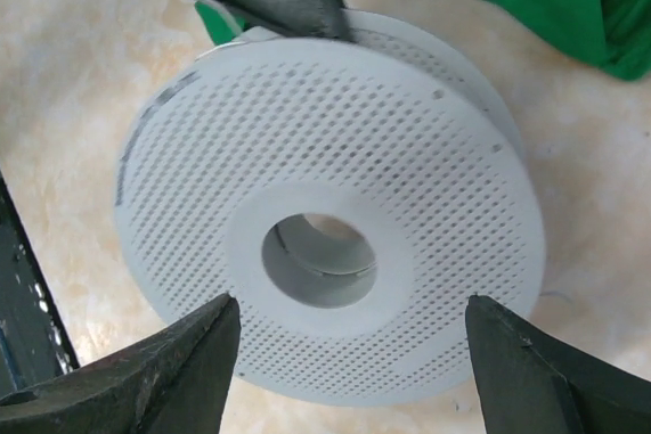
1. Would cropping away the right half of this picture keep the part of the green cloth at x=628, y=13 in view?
no
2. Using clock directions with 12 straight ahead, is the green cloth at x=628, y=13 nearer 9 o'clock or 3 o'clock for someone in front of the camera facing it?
9 o'clock
